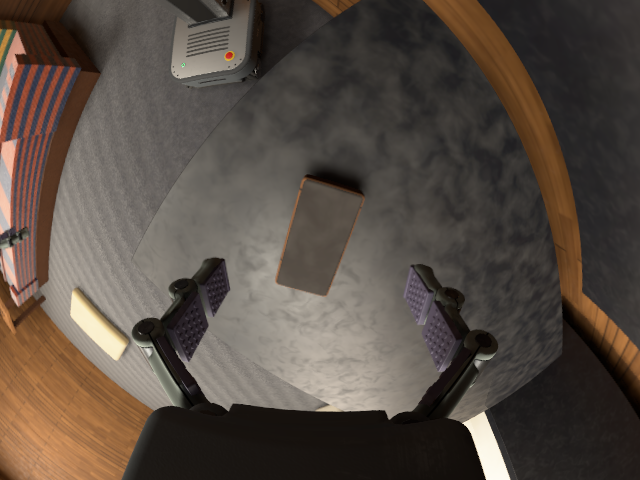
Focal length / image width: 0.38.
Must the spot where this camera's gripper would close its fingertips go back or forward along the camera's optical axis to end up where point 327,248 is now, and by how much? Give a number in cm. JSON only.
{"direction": "forward", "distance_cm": 17.7}

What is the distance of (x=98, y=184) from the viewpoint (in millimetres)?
1226

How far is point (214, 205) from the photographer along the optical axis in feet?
1.066

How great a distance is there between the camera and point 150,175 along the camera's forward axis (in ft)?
3.993

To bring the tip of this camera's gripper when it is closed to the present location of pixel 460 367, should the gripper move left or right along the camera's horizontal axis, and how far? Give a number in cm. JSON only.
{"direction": "right", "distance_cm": 5.0}

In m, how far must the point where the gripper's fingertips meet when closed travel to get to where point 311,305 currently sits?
0.267

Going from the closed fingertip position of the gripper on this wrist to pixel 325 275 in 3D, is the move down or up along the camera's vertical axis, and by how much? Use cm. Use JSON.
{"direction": "down", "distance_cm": 2.7}

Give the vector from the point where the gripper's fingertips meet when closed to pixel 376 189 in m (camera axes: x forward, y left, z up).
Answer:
(0.174, -0.077, 0.089)

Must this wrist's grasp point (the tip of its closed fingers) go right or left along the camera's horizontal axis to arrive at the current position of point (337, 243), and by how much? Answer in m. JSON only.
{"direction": "right", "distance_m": 0.024}

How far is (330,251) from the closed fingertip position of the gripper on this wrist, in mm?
179

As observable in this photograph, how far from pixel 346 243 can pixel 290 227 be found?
0.245ft

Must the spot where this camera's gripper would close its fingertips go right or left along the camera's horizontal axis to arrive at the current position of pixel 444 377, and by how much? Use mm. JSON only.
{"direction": "right", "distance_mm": 42}

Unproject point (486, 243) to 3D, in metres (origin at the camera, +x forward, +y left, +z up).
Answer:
(0.340, -0.277, -0.006)

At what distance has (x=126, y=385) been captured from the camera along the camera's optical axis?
7.918ft

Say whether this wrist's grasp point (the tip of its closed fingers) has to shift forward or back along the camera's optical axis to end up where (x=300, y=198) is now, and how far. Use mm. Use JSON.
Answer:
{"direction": "forward", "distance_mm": 151}

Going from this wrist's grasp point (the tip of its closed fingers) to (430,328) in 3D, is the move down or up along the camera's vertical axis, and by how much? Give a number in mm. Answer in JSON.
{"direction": "down", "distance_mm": 19}

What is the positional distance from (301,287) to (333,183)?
5.96 inches

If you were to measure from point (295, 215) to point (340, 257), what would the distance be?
0.267ft

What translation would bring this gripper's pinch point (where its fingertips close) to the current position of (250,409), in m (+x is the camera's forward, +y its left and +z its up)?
(-0.092, 0.015, -0.018)

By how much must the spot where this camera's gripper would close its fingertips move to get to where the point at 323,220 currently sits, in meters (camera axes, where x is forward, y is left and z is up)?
(0.162, -0.006, 0.046)
